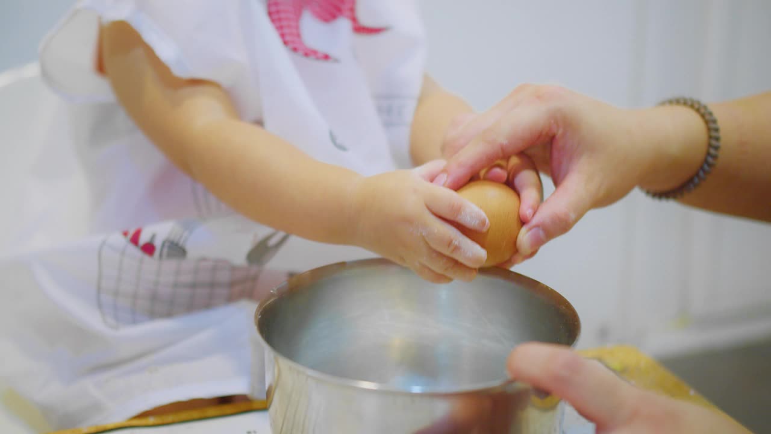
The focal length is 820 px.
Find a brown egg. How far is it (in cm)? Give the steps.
Location: (497, 217)
Edges: (486, 181), (503, 261)
Size in the image = sqrt((503 - 486)^2 + (261 - 181)^2) = 82 px
Physical size ≈ 4.1 cm
Depth = focal length * physical size / size in the image = 820 * 4.1 / 82 = 41.0 cm
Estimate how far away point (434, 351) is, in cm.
46.0
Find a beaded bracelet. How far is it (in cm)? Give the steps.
Location: (710, 148)
Edges: (680, 196), (705, 104)
Size in the image = sqrt((705 - 680)^2 + (196 - 104)^2) = 95 px
Physical size ≈ 6.1 cm
Depth = focal length * physical size / size in the image = 820 * 6.1 / 95 = 52.7 cm
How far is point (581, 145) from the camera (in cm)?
44.6
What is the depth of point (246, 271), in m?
0.542
